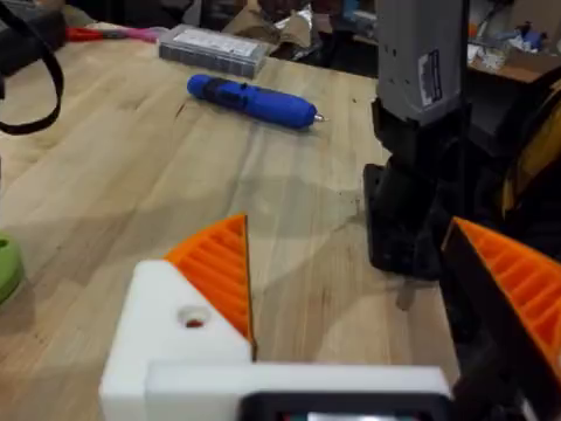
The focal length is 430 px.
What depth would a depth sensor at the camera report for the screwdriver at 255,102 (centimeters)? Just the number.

63.8

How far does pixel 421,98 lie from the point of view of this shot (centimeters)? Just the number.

37.9

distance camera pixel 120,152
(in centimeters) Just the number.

51.3

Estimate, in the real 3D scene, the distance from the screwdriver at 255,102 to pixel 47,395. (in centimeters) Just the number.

48.1

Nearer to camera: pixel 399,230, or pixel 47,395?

pixel 47,395

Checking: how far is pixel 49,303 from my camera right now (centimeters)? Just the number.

32.2

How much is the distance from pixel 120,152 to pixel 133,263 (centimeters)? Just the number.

19.5

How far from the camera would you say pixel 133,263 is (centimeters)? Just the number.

37.3

